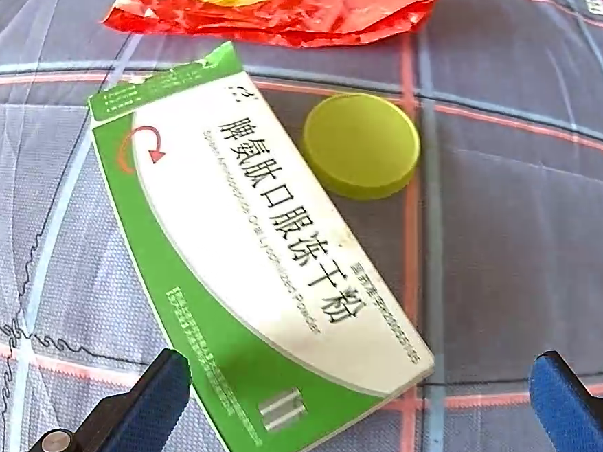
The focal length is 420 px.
The side of the image the yellow-green lid must move toward to reach the plaid cloth @ 540,233 is the right.
If the yellow-green lid were picked up and set down at the green-and-white box @ 259,266, it would have traveled across the image to the left.
If the robot picked up the plaid cloth @ 540,233, it would carry it to the red wrapper by moving it to the left in the frame.
the depth move for the green-and-white box @ 259,266 to reach the plaid cloth @ 540,233, relative to the camera, is farther
the depth move for the red wrapper to reach the green-and-white box @ 259,266, relative to the camera, is closer
